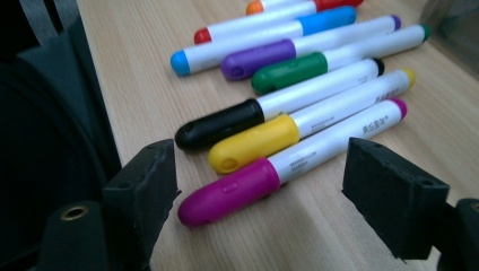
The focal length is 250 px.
width of the yellow marker near <307, 120>, in millimetres? Roughly is fine. Reply in plain English.
Side to side, the width of the yellow marker near <307, 120> is about 14 mm.
How long would a straight line from the magenta marker near <288, 164> to the yellow marker near <307, 120> be, in millimetres? Roughly is fine. Reply in plain English.
From the magenta marker near <288, 164> to the yellow marker near <307, 120> it is 28 mm.
